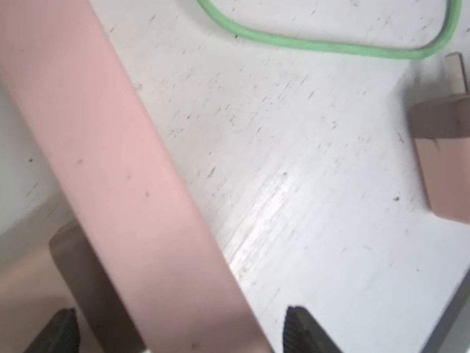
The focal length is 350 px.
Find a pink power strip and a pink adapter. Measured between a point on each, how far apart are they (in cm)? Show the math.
Pink power strip: at (41, 38), depth ≈ 8.7 cm
Pink adapter: at (14, 308), depth ≈ 10.1 cm
Difference across the image ≈ 7.1 cm
Depth difference = 10.1 − 8.7 = 1.4 cm
Total distance = √(difference across the image² + depth difference²) = √(7.1² + 1.4²) = 7.2 cm
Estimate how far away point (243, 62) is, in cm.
13.7
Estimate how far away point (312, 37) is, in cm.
14.3
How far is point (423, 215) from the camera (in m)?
0.148
